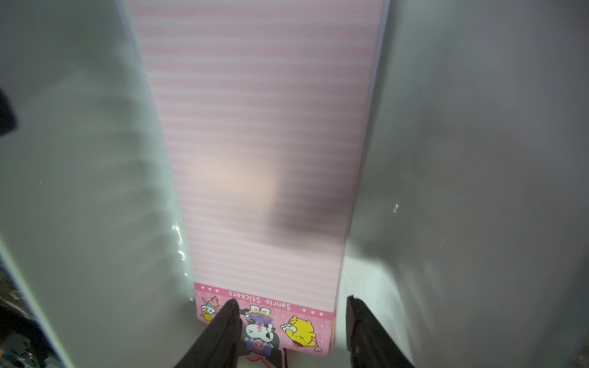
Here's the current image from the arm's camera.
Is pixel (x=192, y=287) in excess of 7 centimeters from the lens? yes
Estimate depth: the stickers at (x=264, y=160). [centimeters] roughly 10.0 centimeters
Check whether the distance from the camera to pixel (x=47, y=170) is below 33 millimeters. no
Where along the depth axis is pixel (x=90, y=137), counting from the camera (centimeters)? roughly 8.9 centimeters
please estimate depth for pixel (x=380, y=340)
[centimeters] roughly 6.8 centimeters
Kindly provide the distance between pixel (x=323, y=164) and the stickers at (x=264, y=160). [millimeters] roughly 28 millimeters
